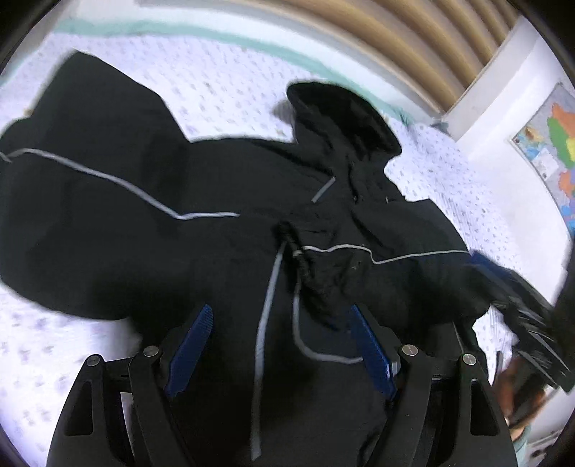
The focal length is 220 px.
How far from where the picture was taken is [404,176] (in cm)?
51.1

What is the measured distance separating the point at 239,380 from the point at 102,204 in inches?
6.01

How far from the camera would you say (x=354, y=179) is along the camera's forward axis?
0.335 m

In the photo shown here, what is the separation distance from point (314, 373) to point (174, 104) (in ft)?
1.349

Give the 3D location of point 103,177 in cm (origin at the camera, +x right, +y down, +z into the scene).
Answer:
(-12.1, -4.5, 10.7)

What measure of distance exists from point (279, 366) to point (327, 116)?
1.438ft

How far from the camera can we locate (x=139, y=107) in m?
0.134

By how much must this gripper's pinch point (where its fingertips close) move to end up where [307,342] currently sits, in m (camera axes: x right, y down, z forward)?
(0.020, 0.048, 0.046)

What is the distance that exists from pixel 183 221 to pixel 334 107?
376 mm

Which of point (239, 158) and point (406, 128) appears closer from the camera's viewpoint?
point (239, 158)

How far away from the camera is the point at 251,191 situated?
0.778ft

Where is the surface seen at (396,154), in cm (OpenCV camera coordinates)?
(24.9, -20.1, 41.6)

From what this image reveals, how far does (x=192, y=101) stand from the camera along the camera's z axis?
0.297 metres

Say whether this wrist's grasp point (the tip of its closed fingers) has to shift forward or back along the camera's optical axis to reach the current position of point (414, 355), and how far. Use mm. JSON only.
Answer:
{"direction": "back", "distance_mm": 62}

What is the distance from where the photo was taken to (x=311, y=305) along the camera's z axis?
20.0 cm

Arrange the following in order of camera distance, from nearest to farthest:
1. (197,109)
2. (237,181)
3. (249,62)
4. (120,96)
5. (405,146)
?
(120,96) → (237,181) → (197,109) → (249,62) → (405,146)

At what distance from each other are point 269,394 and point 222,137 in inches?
11.74

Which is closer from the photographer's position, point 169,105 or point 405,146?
point 169,105

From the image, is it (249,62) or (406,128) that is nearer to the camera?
(249,62)

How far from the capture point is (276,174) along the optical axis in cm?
26.9

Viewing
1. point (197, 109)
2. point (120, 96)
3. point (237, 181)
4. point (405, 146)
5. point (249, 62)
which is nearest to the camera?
point (120, 96)

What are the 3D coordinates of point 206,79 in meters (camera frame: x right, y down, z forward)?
(-0.160, -0.345, 0.344)

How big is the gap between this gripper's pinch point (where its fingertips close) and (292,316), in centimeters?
6.2

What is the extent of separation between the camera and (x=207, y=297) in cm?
15.4

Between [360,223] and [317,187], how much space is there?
7.6 centimetres

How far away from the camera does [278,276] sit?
0.200m

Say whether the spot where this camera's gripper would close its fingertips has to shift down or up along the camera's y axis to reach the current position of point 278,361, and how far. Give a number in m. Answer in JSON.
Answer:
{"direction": "down", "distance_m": 0.056}
